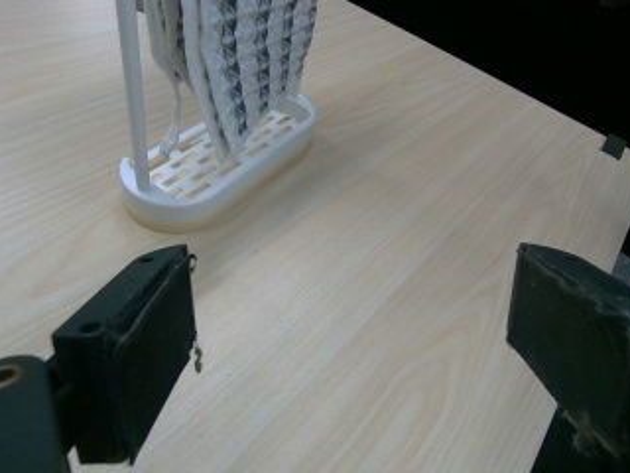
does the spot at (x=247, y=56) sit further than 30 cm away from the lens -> Nope
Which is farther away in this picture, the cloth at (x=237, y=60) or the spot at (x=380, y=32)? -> The spot at (x=380, y=32) is farther.
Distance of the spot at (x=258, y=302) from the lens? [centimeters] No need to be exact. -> The depth is 24 cm.
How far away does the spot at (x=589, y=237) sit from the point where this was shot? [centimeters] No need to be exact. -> The camera is 34 cm from the spot at (x=589, y=237).
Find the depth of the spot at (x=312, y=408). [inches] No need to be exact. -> Its depth is about 8 in.
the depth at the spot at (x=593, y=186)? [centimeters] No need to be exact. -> The camera is 40 cm from the spot at (x=593, y=186).
